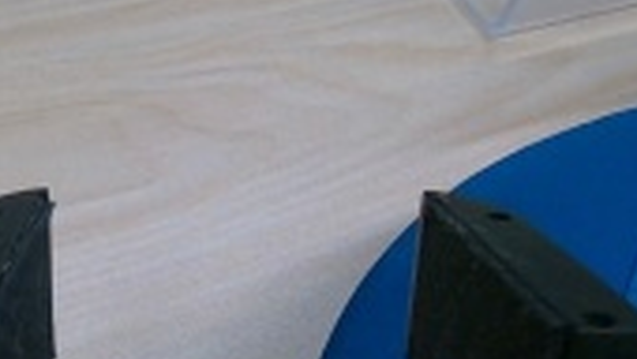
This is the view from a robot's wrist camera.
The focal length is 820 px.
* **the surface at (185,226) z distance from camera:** 18.3 centimetres
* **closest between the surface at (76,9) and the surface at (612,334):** the surface at (612,334)
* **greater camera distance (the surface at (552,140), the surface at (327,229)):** the surface at (327,229)
